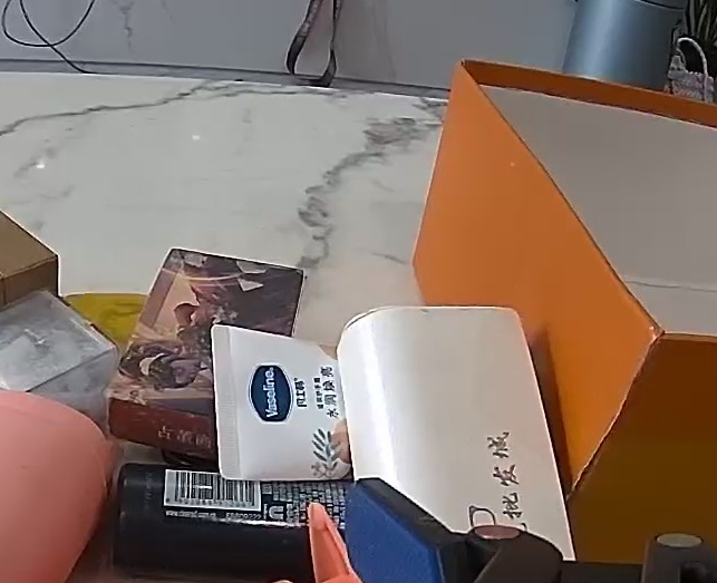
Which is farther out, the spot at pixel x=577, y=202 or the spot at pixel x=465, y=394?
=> the spot at pixel x=577, y=202
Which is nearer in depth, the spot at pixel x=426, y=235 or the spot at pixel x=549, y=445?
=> the spot at pixel x=549, y=445
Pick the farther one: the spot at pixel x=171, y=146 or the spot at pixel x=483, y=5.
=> the spot at pixel x=483, y=5
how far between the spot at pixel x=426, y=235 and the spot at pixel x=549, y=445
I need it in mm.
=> 194 millimetres
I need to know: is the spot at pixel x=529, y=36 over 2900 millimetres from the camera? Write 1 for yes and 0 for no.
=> 0
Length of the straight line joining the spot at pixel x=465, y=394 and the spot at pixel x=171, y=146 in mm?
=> 325 millimetres
